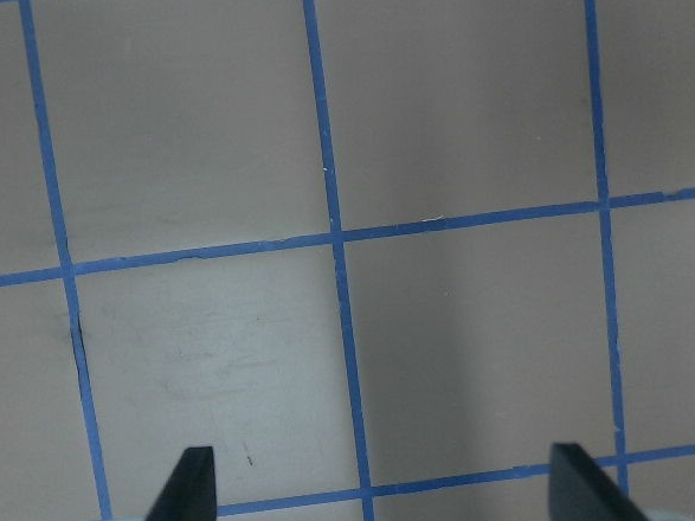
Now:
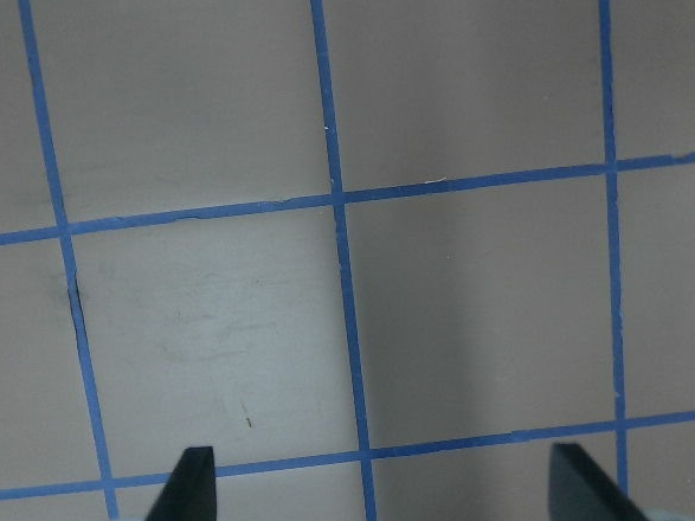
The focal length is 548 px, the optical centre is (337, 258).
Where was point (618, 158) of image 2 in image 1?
[610, 195]
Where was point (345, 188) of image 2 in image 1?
[343, 227]
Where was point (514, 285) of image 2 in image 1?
[512, 321]
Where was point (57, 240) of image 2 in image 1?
[61, 281]
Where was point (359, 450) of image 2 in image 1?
[360, 488]
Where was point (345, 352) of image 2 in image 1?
[345, 389]
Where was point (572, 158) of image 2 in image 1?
[566, 196]
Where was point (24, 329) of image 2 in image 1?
[26, 369]
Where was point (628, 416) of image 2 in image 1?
[628, 450]
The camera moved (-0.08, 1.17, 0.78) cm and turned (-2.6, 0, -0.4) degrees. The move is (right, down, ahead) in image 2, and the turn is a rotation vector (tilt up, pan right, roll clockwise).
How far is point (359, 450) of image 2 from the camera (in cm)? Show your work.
Match in image 1: (360, 488)
Lens distortion: small
Without the rotation = (360, 488) rotated by (2.6, 0, 0.4) degrees = (358, 459)
Parallax in y = 459 - 450 = 9 px, too small to triangulate
Estimated depth ≈ 50.8 cm
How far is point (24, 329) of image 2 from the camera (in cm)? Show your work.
Match in image 1: (26, 369)
Lens distortion: small
Without the rotation = (26, 369) rotated by (2.6, 0, 0.4) degrees = (28, 341)
Parallax in y = 341 - 329 = 12 px
Pixels from centre = 341 - 258 = 83 px
Depth = (focal length · move down - pixels from centre · move ahead) / parallax = (548 · 1.17 - 83 · 0.78) / 12 = (641.16 - 64.74) / 12 = 576.42 / 12 = 48.0 cm
